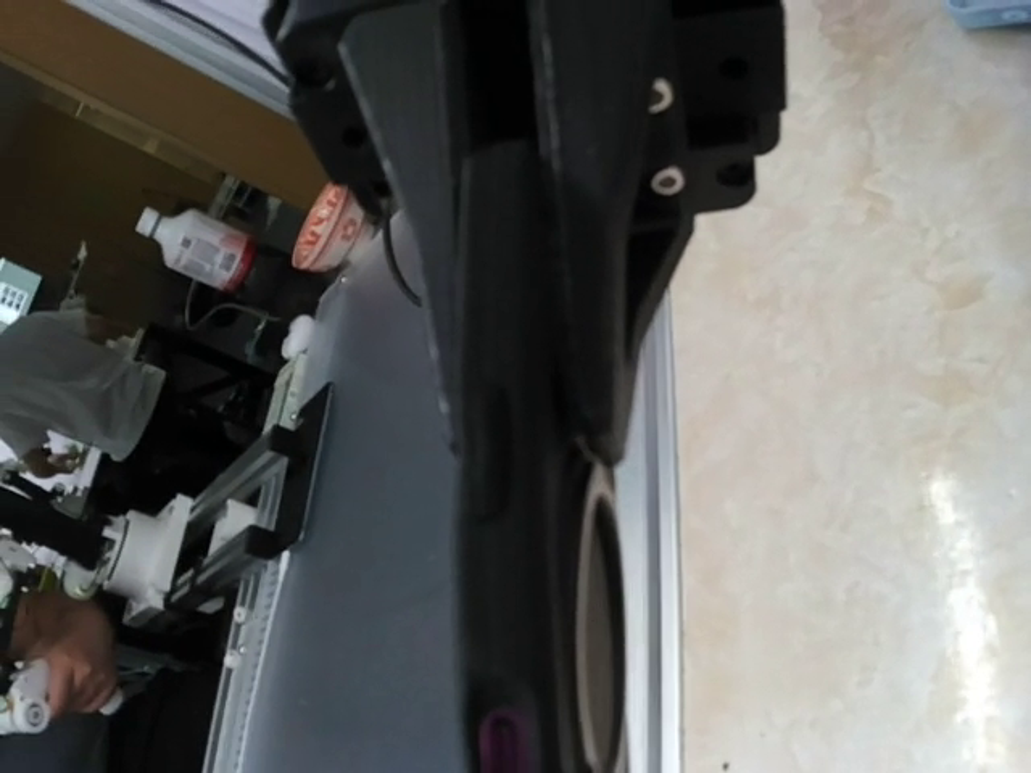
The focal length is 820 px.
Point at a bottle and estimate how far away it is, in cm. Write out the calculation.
Pixel: (202, 248)
Opposite edges: (182, 272), (207, 216)
Apparent span = √((207 - 182)² + (272 - 216)²) = 61 px
True span ≈ 7.1 cm
Distance from the camera = focal length · true span / apparent span = 820 · 7.1 / 61 = 95.4 cm
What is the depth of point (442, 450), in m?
0.547
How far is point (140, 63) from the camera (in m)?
1.483
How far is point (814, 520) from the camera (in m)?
0.285
